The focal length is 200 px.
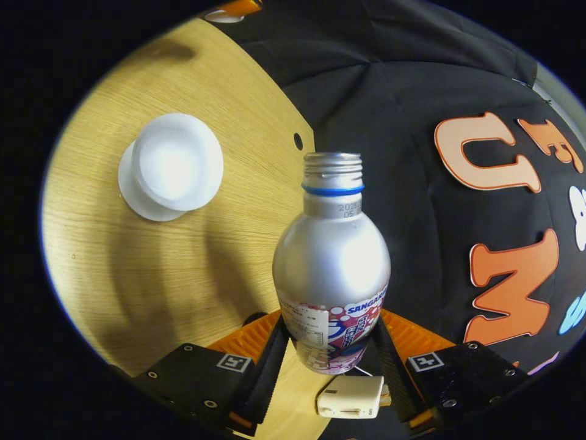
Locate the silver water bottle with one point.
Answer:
[331, 260]

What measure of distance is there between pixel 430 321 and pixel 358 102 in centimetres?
72.2

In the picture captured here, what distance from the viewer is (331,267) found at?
0.07m

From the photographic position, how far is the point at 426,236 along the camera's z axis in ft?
1.21

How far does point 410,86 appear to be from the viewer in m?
0.39

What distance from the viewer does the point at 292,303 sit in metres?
0.08

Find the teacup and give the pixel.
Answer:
(177, 162)

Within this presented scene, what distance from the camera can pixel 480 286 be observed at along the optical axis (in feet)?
0.86

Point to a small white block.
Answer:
(352, 397)

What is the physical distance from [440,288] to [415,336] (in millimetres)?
376

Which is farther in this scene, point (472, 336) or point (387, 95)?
point (387, 95)

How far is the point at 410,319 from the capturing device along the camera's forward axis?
35.2cm

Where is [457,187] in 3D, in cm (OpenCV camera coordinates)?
(37.8, -9.1, 33.4)

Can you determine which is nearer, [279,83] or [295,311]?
[295,311]

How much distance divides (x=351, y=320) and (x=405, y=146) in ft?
1.68

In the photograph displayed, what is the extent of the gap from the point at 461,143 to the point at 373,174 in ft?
0.89

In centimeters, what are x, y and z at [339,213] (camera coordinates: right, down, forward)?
(1.9, -0.3, 7.9)

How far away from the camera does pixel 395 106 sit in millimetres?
431

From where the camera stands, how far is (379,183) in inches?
17.77

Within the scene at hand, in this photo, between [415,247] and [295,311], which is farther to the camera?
[415,247]
